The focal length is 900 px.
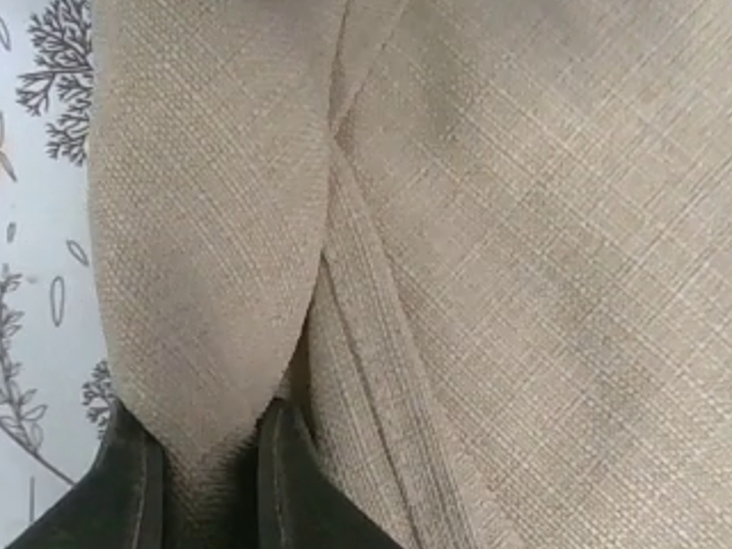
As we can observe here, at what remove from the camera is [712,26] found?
14.8 centimetres

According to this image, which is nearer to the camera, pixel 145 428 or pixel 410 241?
pixel 145 428

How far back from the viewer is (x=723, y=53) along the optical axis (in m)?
0.148

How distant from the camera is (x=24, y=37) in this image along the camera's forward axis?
16.4cm

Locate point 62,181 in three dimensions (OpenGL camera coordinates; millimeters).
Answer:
(-56, 17, -162)

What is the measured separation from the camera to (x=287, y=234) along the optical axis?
0.136 metres

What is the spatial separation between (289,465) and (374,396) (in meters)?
0.035

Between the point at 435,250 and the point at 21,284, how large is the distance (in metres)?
0.076

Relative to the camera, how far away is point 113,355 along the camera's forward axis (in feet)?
0.412

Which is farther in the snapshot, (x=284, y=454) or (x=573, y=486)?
(x=573, y=486)

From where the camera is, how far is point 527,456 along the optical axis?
14.5 centimetres

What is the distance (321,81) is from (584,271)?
0.167 ft

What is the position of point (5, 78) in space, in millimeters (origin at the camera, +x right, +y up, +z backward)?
(-68, 37, -164)

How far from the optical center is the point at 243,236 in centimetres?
13.1

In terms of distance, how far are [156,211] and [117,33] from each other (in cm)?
2.8

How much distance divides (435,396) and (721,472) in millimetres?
44

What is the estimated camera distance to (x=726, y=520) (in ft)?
0.470

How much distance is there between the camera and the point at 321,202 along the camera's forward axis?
14.4 centimetres

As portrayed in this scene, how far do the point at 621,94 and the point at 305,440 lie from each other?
0.074 metres

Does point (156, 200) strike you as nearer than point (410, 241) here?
Yes

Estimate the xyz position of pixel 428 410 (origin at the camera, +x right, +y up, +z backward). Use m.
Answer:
(0.010, -0.022, -0.145)
